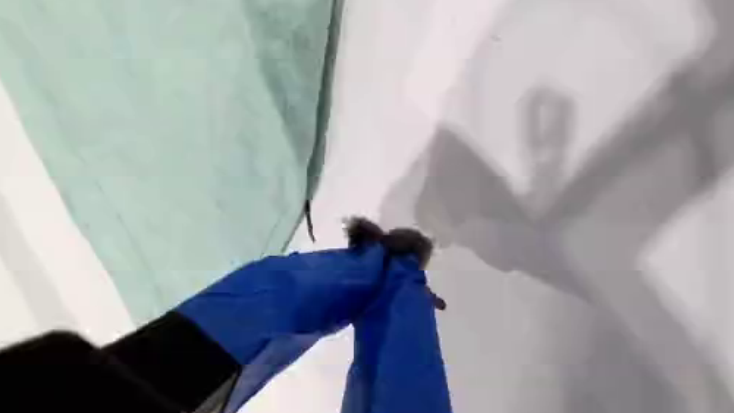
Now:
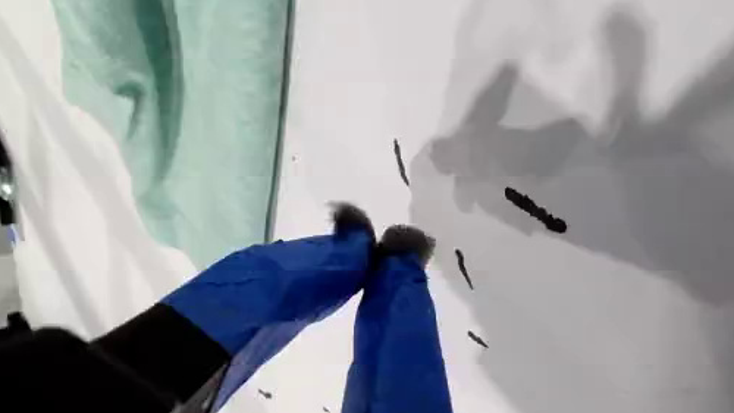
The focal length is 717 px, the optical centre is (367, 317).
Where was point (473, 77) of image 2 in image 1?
[386, 169]
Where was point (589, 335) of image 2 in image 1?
[457, 393]
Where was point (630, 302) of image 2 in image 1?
[493, 372]
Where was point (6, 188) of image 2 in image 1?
out of view
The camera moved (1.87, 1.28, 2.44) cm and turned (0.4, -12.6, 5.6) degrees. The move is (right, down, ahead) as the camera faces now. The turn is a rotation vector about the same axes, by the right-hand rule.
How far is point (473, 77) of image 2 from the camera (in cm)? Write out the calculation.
Match in image 1: (386, 169)
Lens distortion: small
With the camera's turn undone = (386, 169) rotated by (-0.4, 12.6, -5.6) degrees = (532, 161)
Shift in y = 161 - 77 = 84 px
Pixels from centre = 161 - 317 = -156 px
Depth = (focal length * move down - pixels from centre * move ahead) / shift = (717 * 1.28 - (-156) * 2.44) / 84 = (917.76 - (-380.64)) / 84 = 1298.4 / 84 = 15.5 cm
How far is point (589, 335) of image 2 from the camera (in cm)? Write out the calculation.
Match in image 1: (457, 393)
Lens distortion: small
With the camera's turn undone = (457, 393) rotated by (-0.4, 12.6, -5.6) degrees = (632, 385)
Shift in y = 385 - 335 = 50 px
Pixels from centre = 385 - 317 = 68 px
Depth = (focal length * move down - pixels from centre * move ahead) / shift = (717 * 1.28 - 68 * 2.44) / 50 = (917.76 - 165.92) / 50 = 751.84 / 50 = 15.0 cm
